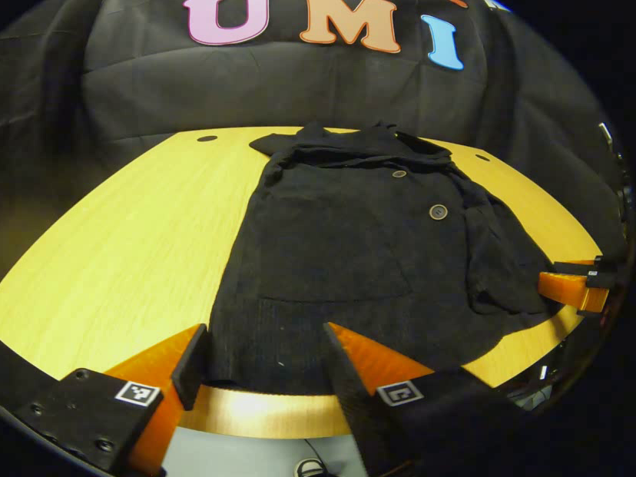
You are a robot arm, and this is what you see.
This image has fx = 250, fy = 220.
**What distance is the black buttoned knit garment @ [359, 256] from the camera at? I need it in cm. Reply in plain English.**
Measured from the camera, the black buttoned knit garment @ [359, 256] is 18.5cm away.

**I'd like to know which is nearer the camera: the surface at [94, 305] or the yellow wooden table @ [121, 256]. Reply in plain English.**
Of the surface at [94, 305] and the yellow wooden table @ [121, 256], nearest the camera position is the surface at [94, 305].

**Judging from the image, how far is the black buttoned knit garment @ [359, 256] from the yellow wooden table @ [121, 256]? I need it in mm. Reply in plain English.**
From the black buttoned knit garment @ [359, 256] to the yellow wooden table @ [121, 256] it is 200mm.

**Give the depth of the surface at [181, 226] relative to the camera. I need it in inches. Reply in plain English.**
The camera sees the surface at [181, 226] at a depth of 8.0in.

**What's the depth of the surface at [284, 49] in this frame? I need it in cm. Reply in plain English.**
From the viewpoint of this photo, the surface at [284, 49] is 51.5cm away.

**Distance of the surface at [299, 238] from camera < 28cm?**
Yes.

